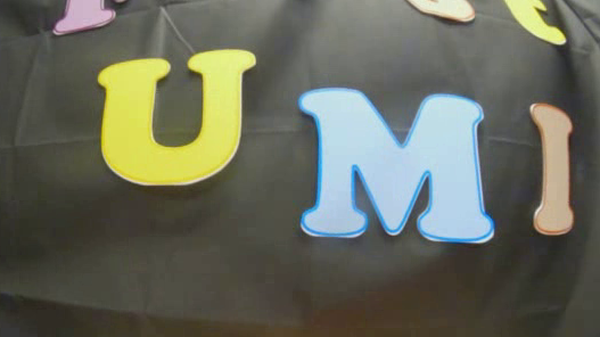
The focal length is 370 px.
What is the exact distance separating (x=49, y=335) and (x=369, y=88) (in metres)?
0.958

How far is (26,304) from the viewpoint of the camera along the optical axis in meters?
0.597

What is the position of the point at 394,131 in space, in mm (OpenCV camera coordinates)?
(205, -97, 766)

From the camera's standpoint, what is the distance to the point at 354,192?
721 mm

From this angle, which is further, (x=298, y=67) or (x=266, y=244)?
(x=298, y=67)

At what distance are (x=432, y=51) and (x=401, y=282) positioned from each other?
2.046 feet

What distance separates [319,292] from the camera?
0.672 m

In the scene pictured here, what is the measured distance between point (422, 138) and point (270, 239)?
0.410m

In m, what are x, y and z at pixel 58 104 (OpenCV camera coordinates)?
(-0.568, -0.219, 0.755)

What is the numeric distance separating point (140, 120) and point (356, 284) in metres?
0.600

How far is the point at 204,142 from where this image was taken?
745mm

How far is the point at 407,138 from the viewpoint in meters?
0.762

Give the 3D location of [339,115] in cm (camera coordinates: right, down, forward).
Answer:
(8.7, -12.7, 75.9)

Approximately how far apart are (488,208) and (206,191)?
61.7 cm

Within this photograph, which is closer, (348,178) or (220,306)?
(220,306)

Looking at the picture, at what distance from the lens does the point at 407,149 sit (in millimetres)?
751

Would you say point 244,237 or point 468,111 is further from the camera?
point 468,111

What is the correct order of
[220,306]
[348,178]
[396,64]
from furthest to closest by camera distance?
1. [396,64]
2. [348,178]
3. [220,306]

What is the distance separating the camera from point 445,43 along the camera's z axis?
0.858m

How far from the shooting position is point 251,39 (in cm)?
82.7

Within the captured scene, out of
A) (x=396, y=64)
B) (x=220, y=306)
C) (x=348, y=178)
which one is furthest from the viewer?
(x=396, y=64)

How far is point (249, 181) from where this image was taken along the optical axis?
72.4cm

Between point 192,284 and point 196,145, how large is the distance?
32.6 cm
